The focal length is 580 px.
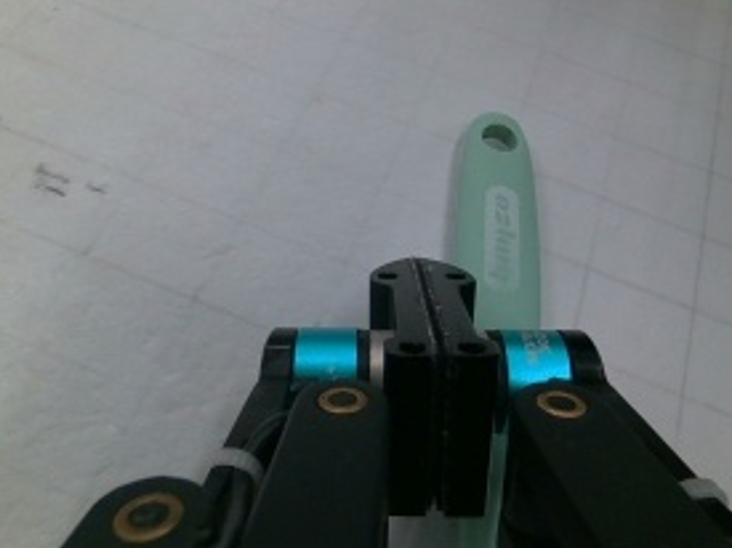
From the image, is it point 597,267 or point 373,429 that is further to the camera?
point 597,267

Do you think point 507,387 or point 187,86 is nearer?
point 507,387

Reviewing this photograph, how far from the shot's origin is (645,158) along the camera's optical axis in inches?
5.56

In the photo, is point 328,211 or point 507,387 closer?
point 507,387

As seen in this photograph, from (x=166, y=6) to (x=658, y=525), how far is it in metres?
0.152

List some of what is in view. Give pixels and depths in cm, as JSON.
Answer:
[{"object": "handle", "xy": [491, 208], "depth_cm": 12.4}]

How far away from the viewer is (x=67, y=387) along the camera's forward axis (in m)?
0.102

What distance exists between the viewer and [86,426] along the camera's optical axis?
0.100 metres

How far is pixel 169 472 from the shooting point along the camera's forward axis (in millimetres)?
98

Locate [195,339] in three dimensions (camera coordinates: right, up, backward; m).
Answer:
(-0.032, -0.012, -0.109)

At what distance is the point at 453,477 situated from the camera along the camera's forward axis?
0.246ft

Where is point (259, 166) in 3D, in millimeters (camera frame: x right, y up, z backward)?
(-23, 24, -128)

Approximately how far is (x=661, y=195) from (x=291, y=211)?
0.285ft

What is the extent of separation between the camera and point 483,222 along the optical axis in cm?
12.3

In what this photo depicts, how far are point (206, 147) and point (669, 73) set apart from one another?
123mm

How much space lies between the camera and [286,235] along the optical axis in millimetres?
121

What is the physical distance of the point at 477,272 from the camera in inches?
4.17

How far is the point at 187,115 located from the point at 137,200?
0.025 meters
